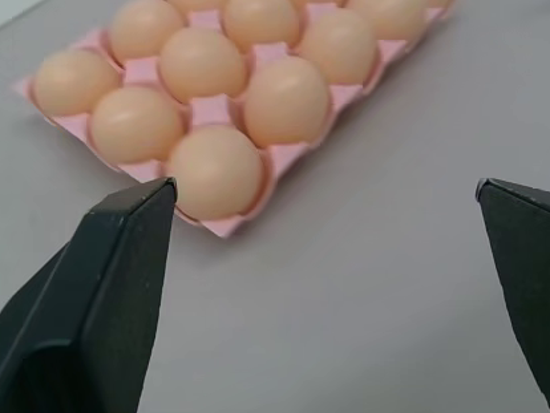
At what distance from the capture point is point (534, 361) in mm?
84

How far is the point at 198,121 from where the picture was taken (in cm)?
22.6

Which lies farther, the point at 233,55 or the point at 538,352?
the point at 233,55

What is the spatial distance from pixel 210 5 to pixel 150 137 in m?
0.09

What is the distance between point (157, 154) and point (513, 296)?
0.526ft

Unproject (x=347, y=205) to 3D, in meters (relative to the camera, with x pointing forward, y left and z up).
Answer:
(0.236, -0.032, 0.001)

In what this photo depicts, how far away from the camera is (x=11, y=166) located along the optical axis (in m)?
0.24

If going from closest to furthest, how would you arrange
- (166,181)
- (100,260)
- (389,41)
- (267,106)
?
(100,260) → (166,181) → (267,106) → (389,41)

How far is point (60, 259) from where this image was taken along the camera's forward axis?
7.0 centimetres

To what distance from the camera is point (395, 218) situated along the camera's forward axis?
0.23m

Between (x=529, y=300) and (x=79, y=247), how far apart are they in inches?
2.75

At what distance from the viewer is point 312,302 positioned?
0.683 feet

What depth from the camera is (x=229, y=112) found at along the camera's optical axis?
230mm

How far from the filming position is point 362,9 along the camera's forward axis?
25.8 cm

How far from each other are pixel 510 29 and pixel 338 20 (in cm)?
13.6

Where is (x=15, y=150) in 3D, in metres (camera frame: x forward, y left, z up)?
(0.249, 0.124, 0.027)

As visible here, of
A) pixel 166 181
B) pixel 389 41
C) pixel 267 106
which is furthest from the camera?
pixel 389 41

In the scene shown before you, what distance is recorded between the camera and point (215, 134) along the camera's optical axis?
219mm

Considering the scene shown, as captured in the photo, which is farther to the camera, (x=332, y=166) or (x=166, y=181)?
(x=332, y=166)

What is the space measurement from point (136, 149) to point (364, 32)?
12.0 cm

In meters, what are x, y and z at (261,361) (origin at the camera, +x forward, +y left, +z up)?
(0.194, 0.005, -0.056)
